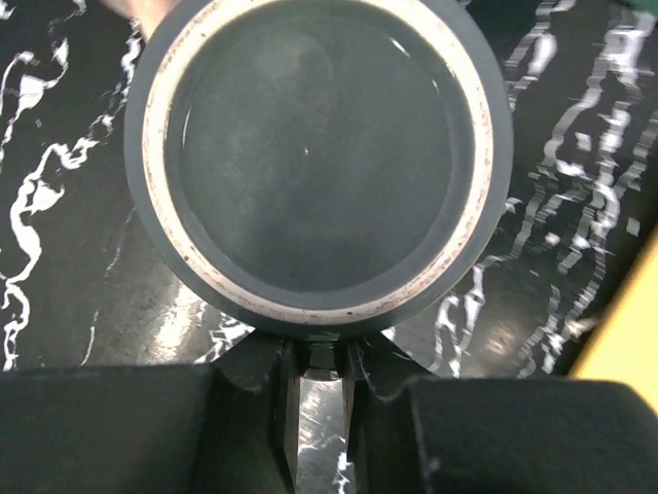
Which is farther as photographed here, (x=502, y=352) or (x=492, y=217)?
(x=502, y=352)

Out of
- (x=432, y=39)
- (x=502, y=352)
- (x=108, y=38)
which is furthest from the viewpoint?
(x=502, y=352)

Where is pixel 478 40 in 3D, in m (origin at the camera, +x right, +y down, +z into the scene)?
(0.029, -0.041, 0.077)

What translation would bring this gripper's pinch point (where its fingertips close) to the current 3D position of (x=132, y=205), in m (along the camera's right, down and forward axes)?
(-0.120, -0.047, 0.095)

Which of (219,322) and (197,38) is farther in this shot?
(219,322)

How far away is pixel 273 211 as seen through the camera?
0.276 feet

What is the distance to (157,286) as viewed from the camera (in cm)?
24.9

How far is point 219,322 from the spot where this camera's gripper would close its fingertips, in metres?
0.127

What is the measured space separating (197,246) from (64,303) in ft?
0.696

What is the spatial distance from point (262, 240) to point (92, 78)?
0.730 ft

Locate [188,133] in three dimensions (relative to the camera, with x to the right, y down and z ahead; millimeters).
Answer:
(-28, -24, 80)

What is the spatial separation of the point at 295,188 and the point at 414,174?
0.082 ft

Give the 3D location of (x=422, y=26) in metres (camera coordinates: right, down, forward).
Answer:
(0.017, -0.042, 0.074)

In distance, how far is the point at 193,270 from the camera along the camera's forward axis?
0.087 metres

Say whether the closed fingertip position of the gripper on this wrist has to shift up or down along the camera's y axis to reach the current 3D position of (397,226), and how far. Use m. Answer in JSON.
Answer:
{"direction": "up", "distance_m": 0.024}

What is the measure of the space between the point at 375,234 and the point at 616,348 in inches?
10.85

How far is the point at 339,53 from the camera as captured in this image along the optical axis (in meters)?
0.076

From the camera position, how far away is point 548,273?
270 millimetres

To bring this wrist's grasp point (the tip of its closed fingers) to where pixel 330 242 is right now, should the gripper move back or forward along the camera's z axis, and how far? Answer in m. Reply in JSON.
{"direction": "back", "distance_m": 0.062}

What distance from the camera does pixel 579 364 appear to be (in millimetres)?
272

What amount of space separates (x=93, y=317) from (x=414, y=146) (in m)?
0.241

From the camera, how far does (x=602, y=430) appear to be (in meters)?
0.031

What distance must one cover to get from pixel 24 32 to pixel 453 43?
0.888 feet

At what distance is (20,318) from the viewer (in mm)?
243

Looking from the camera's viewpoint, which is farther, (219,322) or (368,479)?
(219,322)

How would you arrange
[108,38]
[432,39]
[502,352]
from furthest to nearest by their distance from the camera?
[502,352]
[108,38]
[432,39]

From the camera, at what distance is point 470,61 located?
3.02 inches
